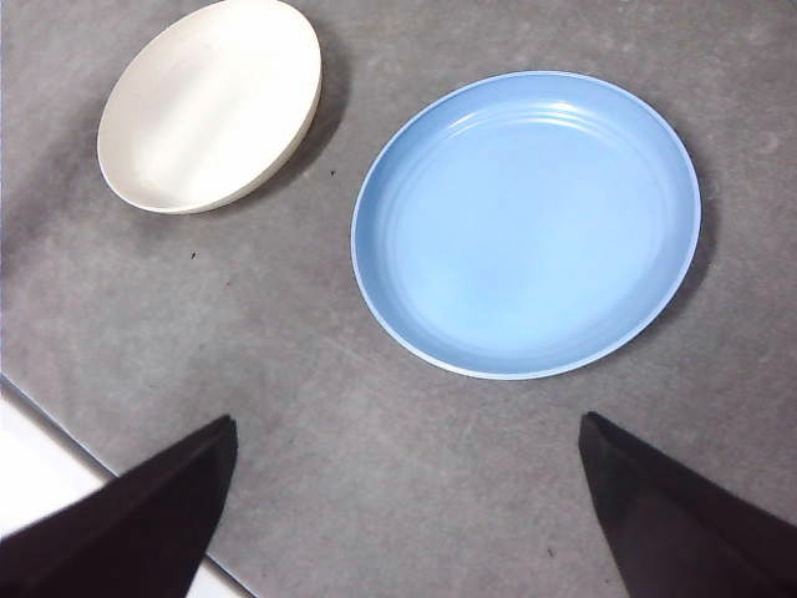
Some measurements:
### For this image, determine the depth of the blue plate located at (x=527, y=223). Round it.
34 cm.

### How about the blue plate located at (x=527, y=223), does it exceed 10 cm across?
Yes.

### What is the depth value of the white plate located at (x=208, y=111)? Round it.
47 cm.

